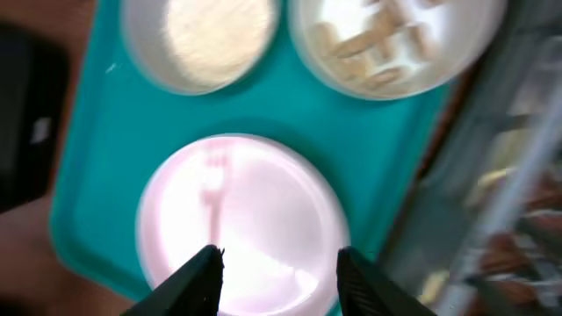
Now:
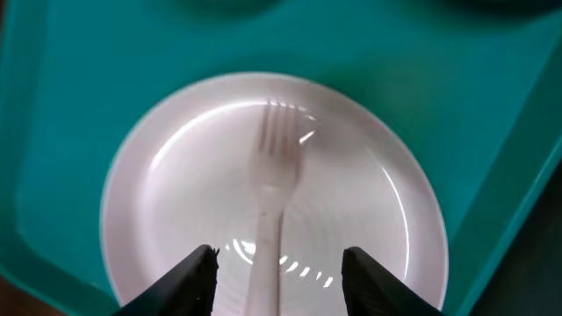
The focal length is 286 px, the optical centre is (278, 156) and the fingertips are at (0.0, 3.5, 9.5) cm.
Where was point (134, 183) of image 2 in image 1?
[155, 202]
